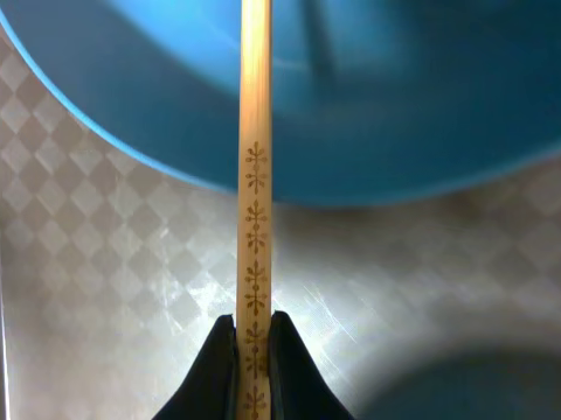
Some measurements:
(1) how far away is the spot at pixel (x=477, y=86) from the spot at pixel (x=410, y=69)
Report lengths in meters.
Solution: I get 0.022 m.
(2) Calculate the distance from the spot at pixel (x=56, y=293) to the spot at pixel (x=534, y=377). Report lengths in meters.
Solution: Around 0.187 m, point to point.
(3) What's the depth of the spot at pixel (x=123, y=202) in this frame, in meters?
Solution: Somewhere near 0.150 m.
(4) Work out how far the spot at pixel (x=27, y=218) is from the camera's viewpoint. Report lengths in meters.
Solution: I'd estimate 0.156 m.
